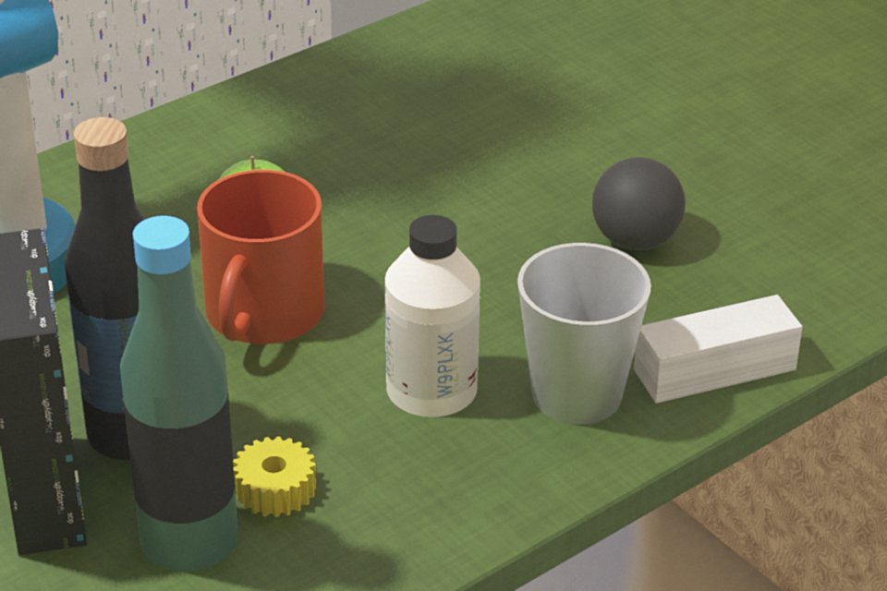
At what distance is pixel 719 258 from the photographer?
1506 millimetres

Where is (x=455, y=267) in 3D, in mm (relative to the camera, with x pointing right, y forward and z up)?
(7, 1316, 18)

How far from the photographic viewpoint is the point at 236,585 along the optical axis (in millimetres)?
1249

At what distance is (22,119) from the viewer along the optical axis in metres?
1.396

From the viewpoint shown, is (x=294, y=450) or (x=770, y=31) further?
(x=770, y=31)

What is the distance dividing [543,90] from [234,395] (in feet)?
1.418

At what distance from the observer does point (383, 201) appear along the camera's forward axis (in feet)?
5.106

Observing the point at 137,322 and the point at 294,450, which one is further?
the point at 294,450

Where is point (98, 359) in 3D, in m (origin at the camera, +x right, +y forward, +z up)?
(-0.211, 1.285, -0.039)

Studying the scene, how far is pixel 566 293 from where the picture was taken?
4.518 feet

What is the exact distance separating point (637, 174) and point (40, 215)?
0.417 metres

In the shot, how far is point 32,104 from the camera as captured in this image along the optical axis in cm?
268.3

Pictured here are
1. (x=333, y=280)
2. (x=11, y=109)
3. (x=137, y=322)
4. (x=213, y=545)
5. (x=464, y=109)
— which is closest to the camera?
(x=137, y=322)

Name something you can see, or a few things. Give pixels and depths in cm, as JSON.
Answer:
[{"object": "ball", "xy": [638, 203], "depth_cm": 146.7}]

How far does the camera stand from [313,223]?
1.391m

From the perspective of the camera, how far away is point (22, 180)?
141.9 cm

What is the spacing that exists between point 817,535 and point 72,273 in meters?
1.151

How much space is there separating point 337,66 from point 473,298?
43.2cm
